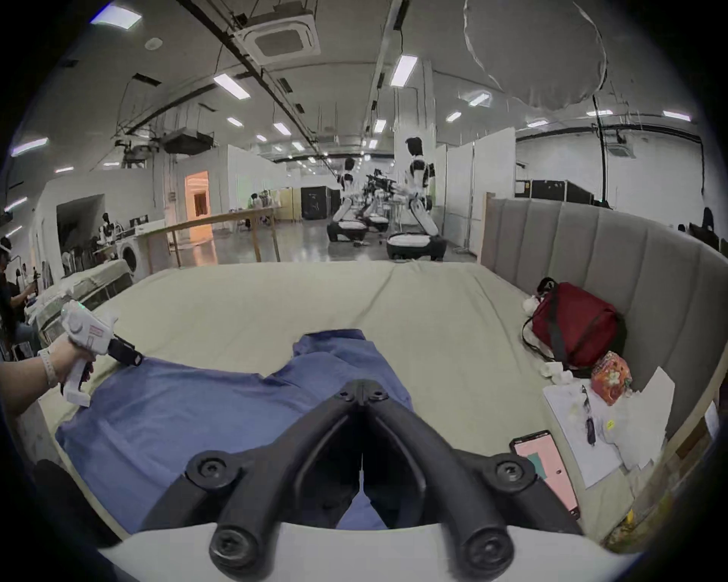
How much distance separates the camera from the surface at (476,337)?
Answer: Roughly 446 mm from the viewpoint.
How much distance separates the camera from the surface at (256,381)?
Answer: Roughly 316 mm from the viewpoint.
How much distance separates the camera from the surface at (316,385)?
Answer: Roughly 313 mm from the viewpoint.
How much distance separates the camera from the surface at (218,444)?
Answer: Roughly 202 mm from the viewpoint.
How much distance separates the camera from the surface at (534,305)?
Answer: Roughly 502 mm from the viewpoint.
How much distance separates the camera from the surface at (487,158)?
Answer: Roughly 2212 mm from the viewpoint.
